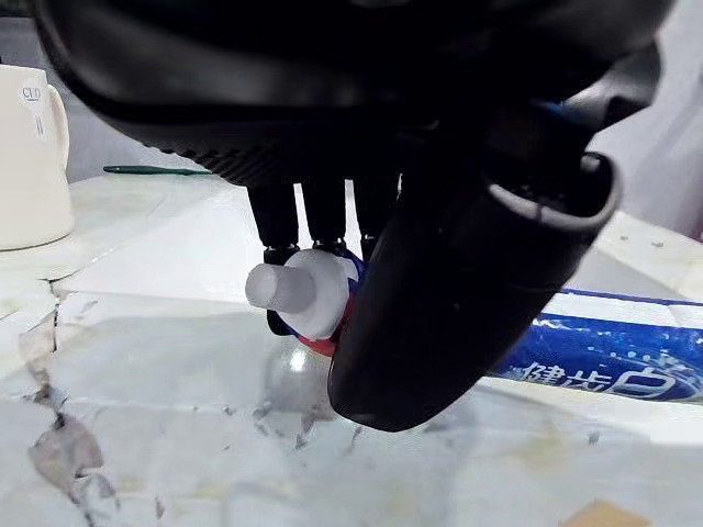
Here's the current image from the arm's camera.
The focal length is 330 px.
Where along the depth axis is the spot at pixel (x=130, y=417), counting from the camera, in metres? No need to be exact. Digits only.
0.12

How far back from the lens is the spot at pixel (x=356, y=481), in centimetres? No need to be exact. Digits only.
11

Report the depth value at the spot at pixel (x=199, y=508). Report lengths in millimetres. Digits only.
107

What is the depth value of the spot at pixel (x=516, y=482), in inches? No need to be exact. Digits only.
5

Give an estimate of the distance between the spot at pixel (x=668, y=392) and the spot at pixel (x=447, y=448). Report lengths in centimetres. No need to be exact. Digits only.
8

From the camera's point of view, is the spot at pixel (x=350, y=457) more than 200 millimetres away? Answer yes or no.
no

